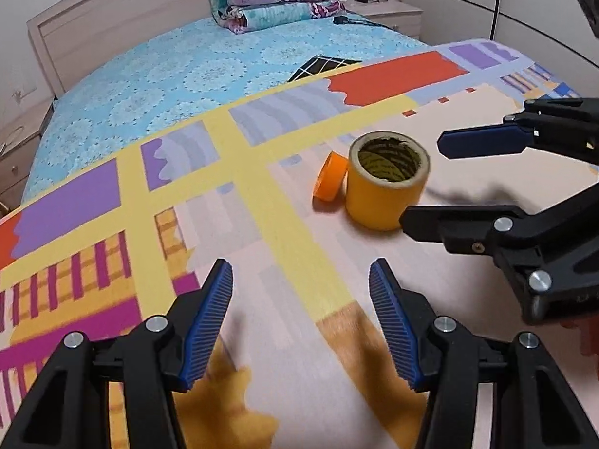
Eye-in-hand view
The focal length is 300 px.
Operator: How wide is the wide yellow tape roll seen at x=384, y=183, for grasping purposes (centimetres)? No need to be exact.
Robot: About 4 cm
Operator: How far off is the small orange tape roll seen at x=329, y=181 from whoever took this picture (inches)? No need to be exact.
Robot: About 7 in
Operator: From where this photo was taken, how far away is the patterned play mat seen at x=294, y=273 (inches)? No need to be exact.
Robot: About 6 in
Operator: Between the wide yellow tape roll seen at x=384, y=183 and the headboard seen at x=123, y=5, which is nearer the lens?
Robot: The wide yellow tape roll
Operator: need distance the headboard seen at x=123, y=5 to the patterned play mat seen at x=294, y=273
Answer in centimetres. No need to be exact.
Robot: About 172 cm
